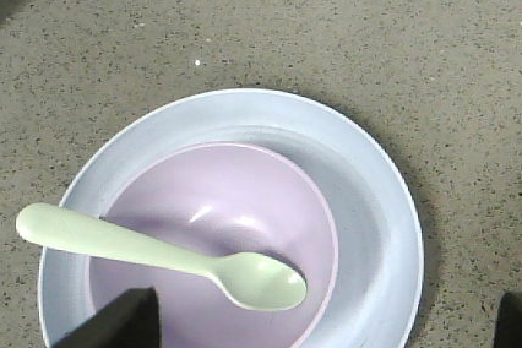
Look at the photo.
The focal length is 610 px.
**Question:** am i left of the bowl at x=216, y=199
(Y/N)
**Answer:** N

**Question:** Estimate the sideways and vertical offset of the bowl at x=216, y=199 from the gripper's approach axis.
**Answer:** left: 6.9 cm, down: 7.3 cm

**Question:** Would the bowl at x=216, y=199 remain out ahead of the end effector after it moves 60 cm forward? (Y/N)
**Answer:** N

